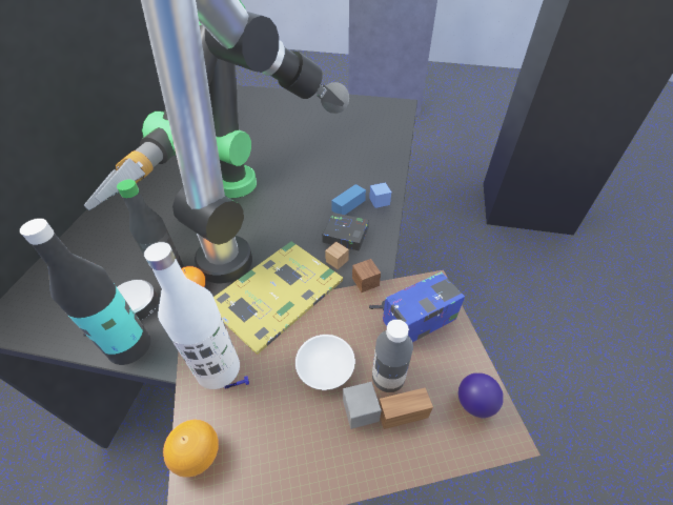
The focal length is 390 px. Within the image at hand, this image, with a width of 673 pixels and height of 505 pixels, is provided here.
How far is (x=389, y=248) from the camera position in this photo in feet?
2.861

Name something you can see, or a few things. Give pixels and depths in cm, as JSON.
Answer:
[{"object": "bowl", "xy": [325, 362], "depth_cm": 68.2}, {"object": "bottle", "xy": [89, 298], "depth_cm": 56.1}, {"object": "book", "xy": [274, 296], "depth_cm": 77.3}]

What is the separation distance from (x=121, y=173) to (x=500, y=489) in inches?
48.92

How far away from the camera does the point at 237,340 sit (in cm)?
71.8

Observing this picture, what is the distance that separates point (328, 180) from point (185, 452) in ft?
2.367

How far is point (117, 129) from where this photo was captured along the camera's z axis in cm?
104.1

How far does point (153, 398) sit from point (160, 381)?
73.5cm

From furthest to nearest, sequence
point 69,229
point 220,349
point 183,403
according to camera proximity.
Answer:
point 69,229, point 183,403, point 220,349

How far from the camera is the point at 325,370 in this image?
67.1cm

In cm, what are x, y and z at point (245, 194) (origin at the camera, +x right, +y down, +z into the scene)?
(-23.4, -15.0, 100.0)

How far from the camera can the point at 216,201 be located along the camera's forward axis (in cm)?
69.5

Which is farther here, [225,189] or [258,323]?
[225,189]

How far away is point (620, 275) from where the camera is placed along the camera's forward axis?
161.6 centimetres

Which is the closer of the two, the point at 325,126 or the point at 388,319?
the point at 388,319

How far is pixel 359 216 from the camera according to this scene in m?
0.947

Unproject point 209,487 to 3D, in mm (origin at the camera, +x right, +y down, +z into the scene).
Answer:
(-182, 337, 557)

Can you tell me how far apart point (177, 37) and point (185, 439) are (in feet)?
1.782

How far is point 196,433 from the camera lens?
54.3 centimetres
